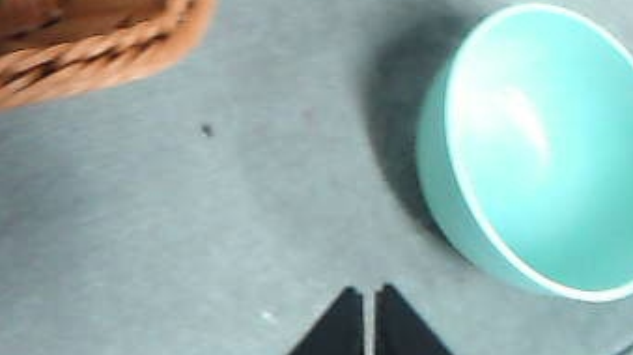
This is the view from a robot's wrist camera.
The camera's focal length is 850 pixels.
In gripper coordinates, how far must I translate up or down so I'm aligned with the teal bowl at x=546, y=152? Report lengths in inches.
Down 3.6 inches
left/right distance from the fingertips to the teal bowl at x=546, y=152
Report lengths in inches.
Right 3.3 inches
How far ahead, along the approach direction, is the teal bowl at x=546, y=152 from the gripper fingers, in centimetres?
26.8 centimetres
